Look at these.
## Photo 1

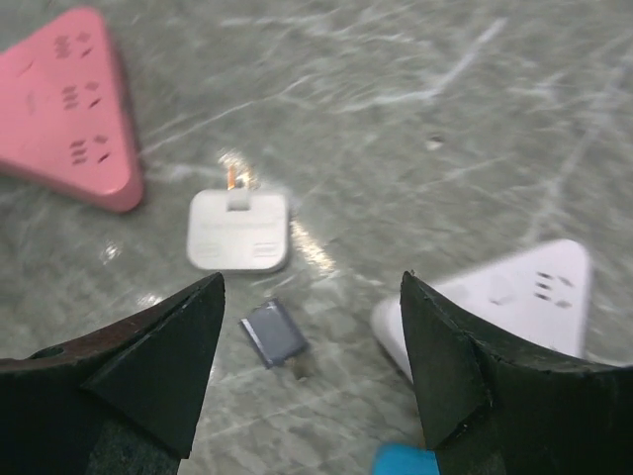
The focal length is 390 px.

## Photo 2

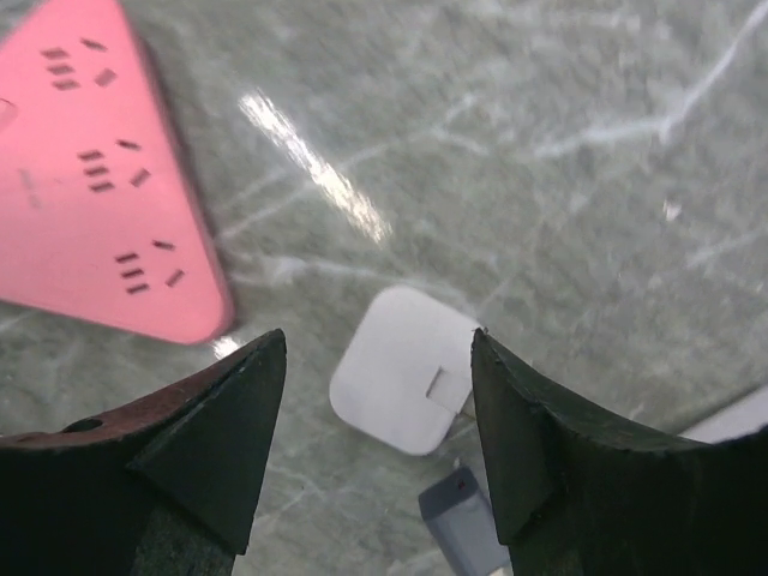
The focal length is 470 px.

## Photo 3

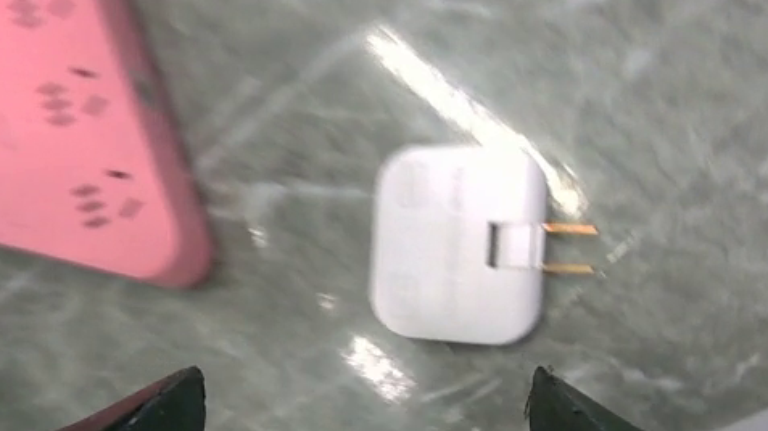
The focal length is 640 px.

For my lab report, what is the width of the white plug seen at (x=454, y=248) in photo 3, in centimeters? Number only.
5.7

